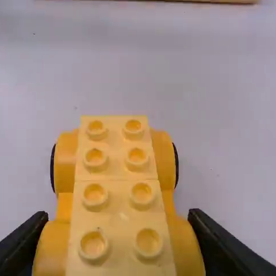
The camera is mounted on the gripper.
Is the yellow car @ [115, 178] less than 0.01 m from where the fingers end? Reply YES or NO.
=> NO.
